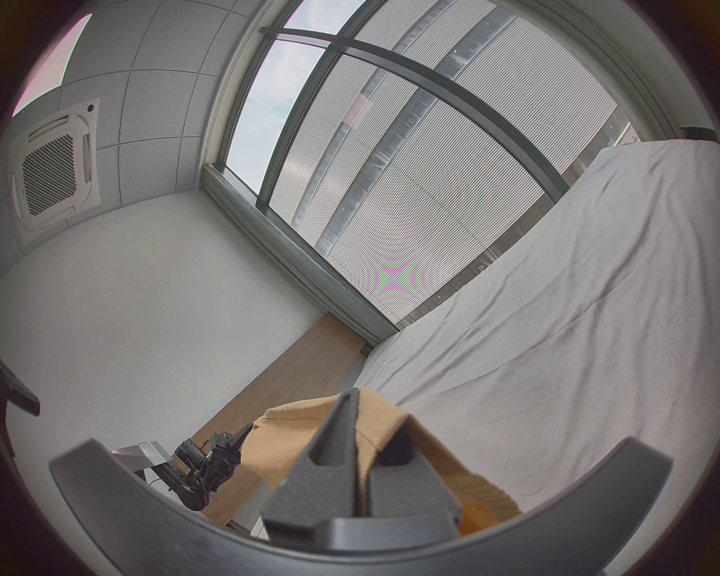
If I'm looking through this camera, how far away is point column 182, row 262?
117.1 centimetres
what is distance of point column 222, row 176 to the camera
152.6 centimetres
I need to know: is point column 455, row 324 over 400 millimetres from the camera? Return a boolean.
True
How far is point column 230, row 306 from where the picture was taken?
120.7 centimetres
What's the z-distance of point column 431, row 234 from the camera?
113.2 centimetres
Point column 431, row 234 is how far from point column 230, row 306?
143.1 centimetres
